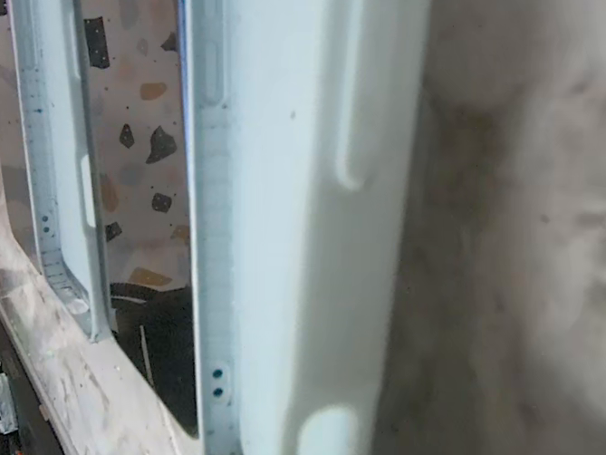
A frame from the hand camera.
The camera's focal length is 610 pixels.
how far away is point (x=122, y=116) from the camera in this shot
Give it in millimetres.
156 mm
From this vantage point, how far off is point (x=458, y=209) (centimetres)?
8.0 cm
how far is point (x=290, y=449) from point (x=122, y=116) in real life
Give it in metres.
0.113 m
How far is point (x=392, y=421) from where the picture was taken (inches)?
3.9 in
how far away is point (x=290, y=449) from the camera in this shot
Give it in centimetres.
6.4 cm
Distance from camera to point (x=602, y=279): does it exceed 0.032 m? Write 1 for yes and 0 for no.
1
